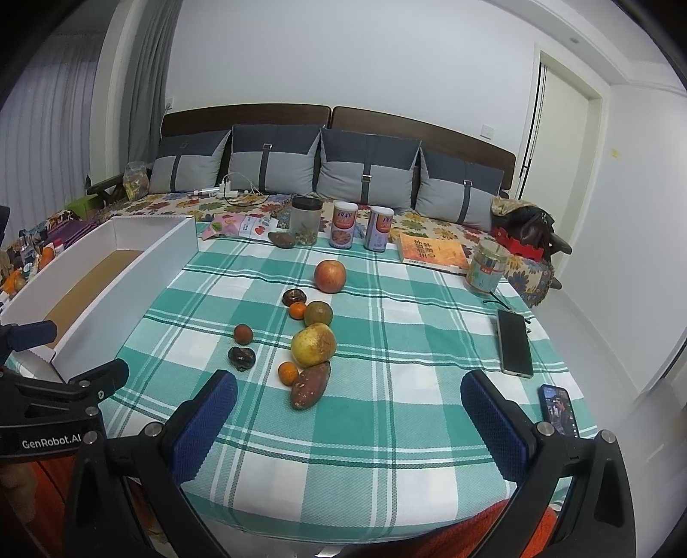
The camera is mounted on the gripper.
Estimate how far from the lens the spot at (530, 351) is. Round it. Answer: Around 46cm.
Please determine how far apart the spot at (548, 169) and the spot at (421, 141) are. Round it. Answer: Around 131cm.
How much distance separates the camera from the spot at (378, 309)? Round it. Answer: Around 52cm.
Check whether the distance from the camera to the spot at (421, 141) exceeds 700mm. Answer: Yes.
